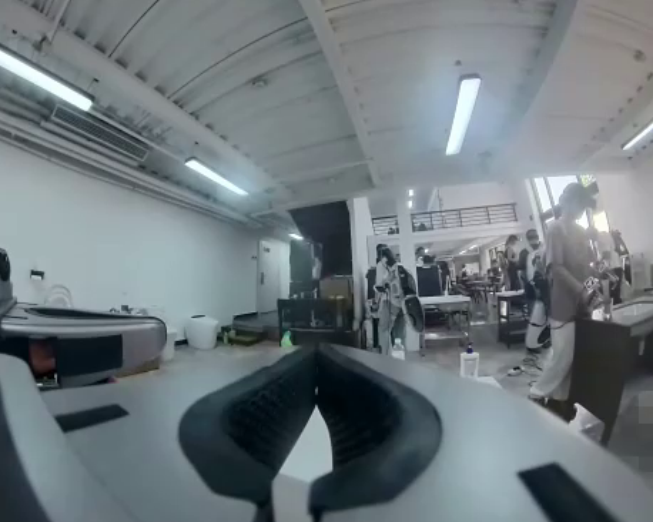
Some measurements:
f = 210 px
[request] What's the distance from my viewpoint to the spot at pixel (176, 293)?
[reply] 309.0 centimetres
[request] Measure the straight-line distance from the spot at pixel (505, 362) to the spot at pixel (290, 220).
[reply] 469.6 centimetres
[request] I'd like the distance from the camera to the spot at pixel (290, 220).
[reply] 494.1 centimetres
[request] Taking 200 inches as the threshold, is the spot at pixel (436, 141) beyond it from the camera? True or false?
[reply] false
